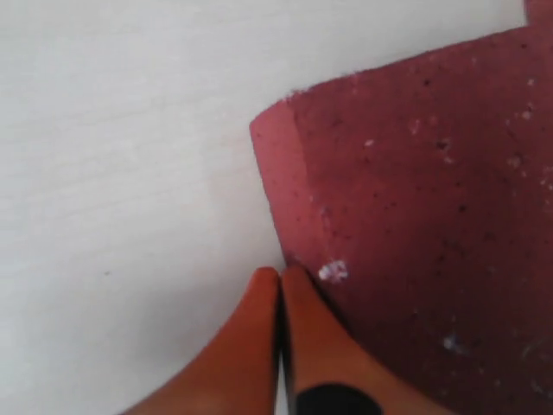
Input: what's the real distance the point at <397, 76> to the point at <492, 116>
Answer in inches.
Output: 1.0
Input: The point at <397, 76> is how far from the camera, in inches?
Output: 3.8
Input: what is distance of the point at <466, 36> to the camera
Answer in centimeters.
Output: 16.1
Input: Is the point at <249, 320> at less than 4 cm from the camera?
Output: No
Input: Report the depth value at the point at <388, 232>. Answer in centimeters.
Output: 9.5
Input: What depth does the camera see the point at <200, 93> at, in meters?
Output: 0.138
